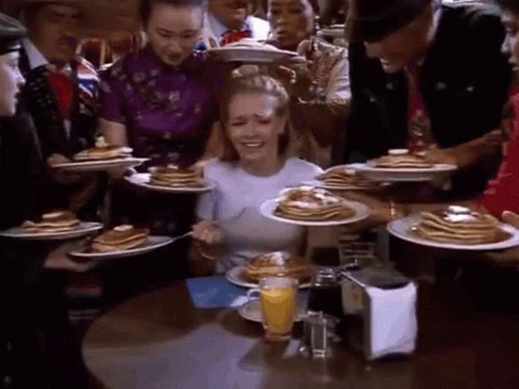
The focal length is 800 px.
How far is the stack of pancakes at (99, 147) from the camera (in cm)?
195.4
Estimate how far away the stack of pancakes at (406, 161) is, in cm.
175.9
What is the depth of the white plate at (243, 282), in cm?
171.4
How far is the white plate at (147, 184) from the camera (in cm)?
200.0
